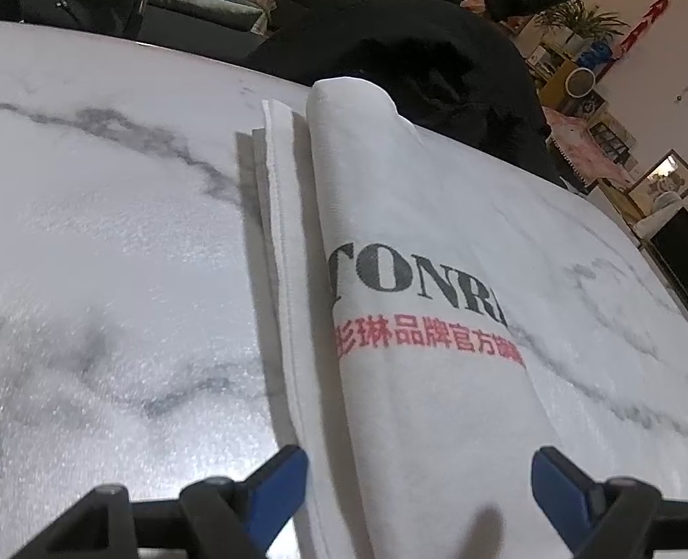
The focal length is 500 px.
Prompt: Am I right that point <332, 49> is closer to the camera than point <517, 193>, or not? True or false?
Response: false

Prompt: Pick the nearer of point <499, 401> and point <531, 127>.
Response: Of point <499, 401> and point <531, 127>, the shallower in depth is point <499, 401>.

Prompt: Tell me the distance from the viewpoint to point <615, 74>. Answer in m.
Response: The camera is separated from point <615, 74> by 2.783m.

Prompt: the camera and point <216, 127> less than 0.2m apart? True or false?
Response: false

